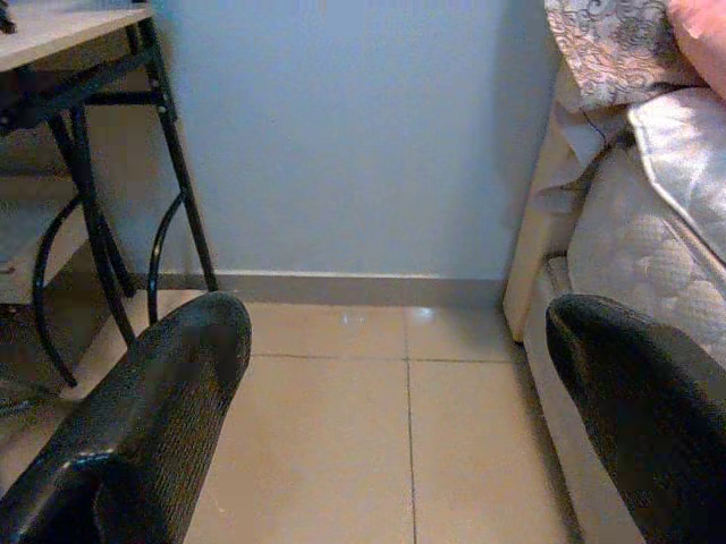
1. Distance of the surface at column 661, row 425 relative to the surface at column 200, row 169?
1: 469.3cm
2: 99.0cm
3: 215.5cm
2: 99.0cm
2. Report the point-to-point distance between the surface at column 617, row 351 and the surface at column 284, row 521.
1: 50.1cm
2: 81.8cm
2: 81.8cm
3. I want to know how far the surface at column 499, row 129 is from the camera.
1: 41.6cm
2: 87.0cm
2: 87.0cm
4. If you measured straight from the surface at column 471, row 151 to the surface at column 474, row 62 with a ruler, what would you get?
1: 16.2cm
2: 3.4cm
3: 1.5cm
4: 7.4cm
1: 16.2cm
5. What's the depth of the surface at column 474, row 62 in this frame?
1: 80.6cm
2: 49.7cm
3: 130.8cm
4: 30.6cm
1: 80.6cm
6. Note to self: check how much farther the surface at column 200, row 169 is from the camera than the surface at column 617, row 351.
1: 18.8cm
2: 31.5cm
3: 87.9cm
4: 52.6cm
3: 87.9cm
7. Is the surface at column 471, row 151 nearer the camera than the surface at column 284, row 521 is?
1: No
2: Yes
1: No
8. From this vantage point, how far off is the surface at column 661, row 425?
1: 3.4cm
2: 13.9cm
3: 6.9cm
3: 6.9cm
